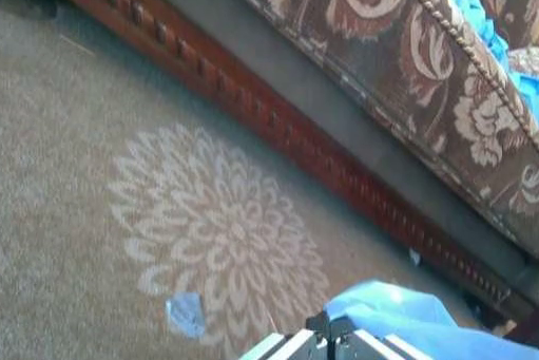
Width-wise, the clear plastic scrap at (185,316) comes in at 2.0 in.
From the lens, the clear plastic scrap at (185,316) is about 18.5 in away.
